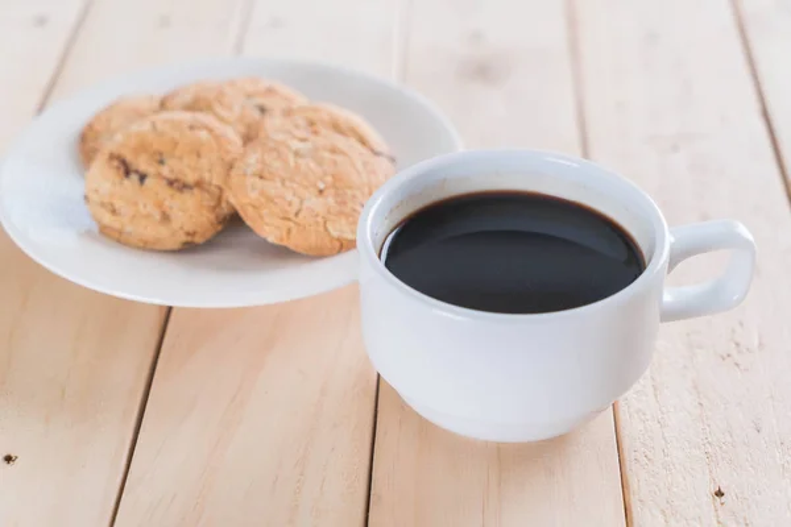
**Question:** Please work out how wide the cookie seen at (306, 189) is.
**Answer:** About 54mm.

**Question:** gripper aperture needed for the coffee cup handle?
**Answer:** About 25mm.

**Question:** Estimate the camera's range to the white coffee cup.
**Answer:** About 374mm.

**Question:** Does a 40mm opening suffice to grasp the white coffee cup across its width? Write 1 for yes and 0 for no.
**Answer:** 0

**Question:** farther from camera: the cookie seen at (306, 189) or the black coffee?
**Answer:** The cookie.

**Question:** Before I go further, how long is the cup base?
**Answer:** About 54mm.

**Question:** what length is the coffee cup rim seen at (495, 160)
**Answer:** About 86mm.

